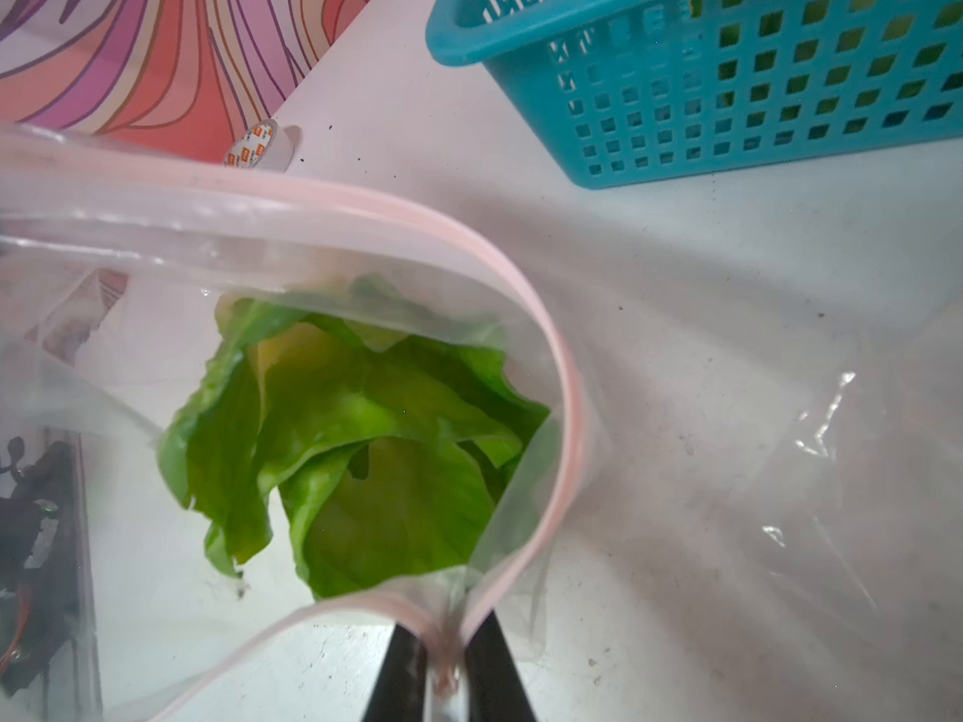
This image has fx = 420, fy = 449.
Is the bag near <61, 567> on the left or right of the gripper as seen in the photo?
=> In the photo, the bag near <61, 567> is found to the left of the gripper.
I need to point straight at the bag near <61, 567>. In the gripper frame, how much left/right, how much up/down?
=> To center the bag near <61, 567> on the tool axis, the gripper moves 290 mm to the left and 176 mm down.
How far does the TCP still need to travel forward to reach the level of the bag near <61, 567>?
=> Moving straight along its axis, the tool tip reaches the level of the bag near <61, 567> after 157 mm.
